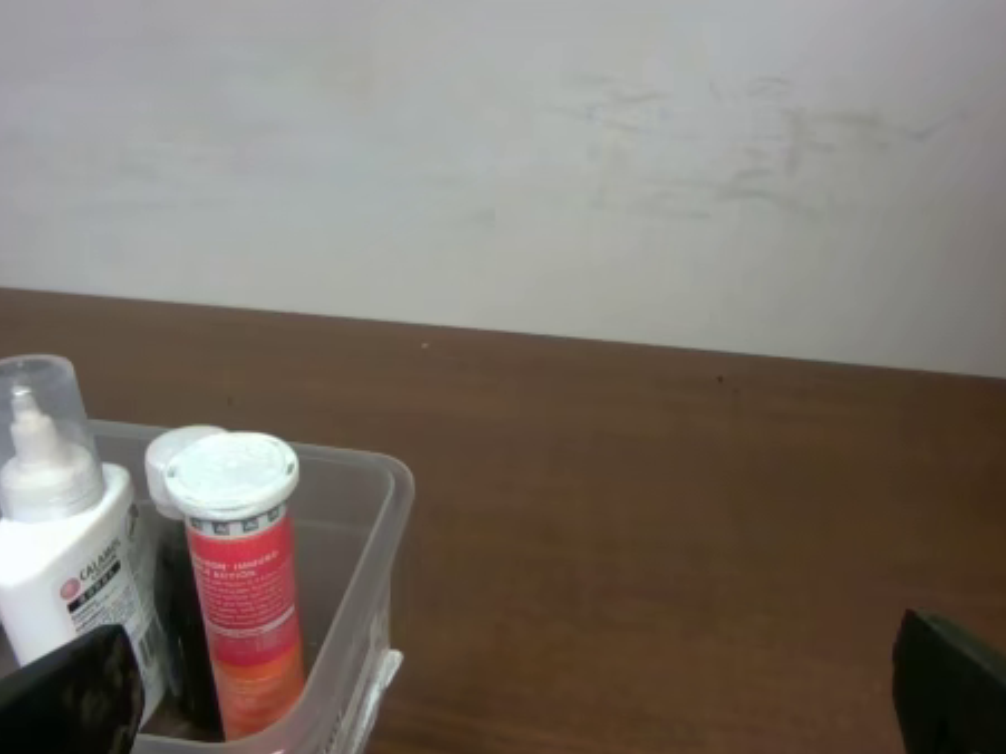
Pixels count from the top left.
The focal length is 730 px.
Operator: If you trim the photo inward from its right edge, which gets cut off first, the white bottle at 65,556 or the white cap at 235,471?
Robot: the white cap
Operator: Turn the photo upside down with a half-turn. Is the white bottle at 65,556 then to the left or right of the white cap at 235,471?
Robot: right
